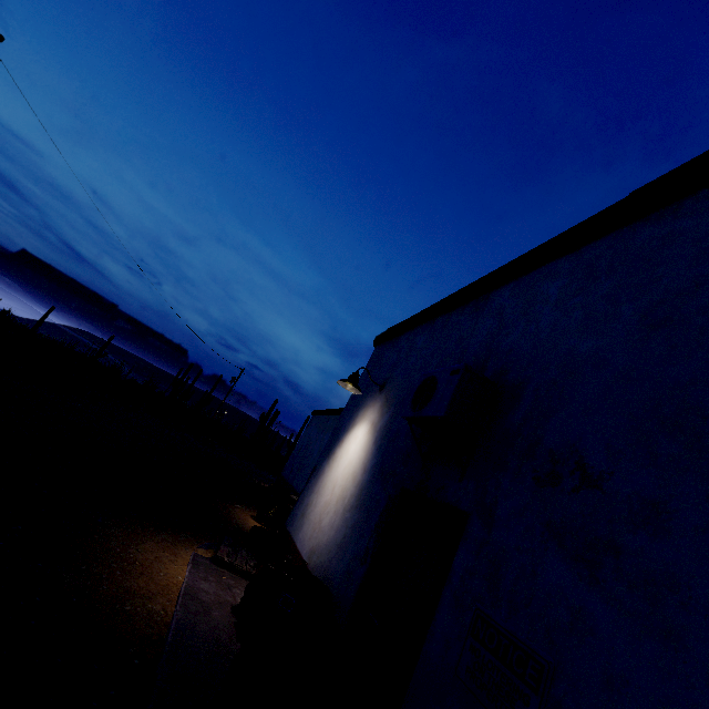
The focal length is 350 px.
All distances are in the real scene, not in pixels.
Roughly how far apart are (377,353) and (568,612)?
591 cm

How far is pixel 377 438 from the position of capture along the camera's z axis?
506 cm

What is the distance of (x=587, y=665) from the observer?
5.22 ft

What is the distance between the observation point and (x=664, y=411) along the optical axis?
1.89m

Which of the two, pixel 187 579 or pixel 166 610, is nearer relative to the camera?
pixel 166 610

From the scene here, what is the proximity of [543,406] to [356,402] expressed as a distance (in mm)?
4512

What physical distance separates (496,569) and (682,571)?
1009 millimetres

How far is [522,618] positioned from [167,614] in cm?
360

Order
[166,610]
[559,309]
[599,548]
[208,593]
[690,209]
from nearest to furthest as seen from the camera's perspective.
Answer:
1. [599,548]
2. [690,209]
3. [559,309]
4. [166,610]
5. [208,593]

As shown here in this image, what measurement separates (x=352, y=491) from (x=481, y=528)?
8.29ft

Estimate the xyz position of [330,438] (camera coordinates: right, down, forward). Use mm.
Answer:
(-479, 1681, 7125)

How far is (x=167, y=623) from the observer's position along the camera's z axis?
3574mm

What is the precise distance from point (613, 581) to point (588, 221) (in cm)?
296

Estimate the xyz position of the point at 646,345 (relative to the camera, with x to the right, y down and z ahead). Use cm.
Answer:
(180, -6, 219)

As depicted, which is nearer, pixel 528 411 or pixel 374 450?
pixel 528 411

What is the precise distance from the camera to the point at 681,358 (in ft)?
6.43

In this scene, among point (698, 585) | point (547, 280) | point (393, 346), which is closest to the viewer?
point (698, 585)

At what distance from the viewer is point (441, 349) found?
4.79 m

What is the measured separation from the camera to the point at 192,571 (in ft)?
16.0

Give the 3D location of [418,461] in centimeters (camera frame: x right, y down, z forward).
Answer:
(68, 114, 377)

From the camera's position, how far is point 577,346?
2.68 meters

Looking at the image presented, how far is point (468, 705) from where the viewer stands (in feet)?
6.40

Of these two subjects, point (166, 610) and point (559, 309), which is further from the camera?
point (166, 610)
